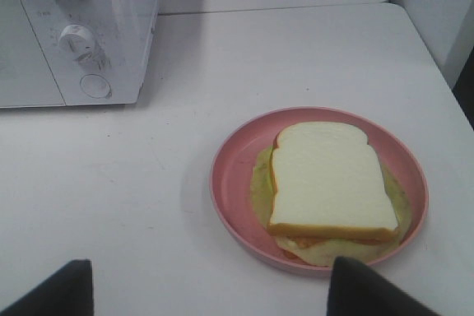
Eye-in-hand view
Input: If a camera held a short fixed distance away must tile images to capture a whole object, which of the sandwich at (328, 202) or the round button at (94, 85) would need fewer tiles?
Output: the round button
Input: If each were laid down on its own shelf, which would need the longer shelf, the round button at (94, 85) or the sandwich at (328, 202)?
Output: the sandwich
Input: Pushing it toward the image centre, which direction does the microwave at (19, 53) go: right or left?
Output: right
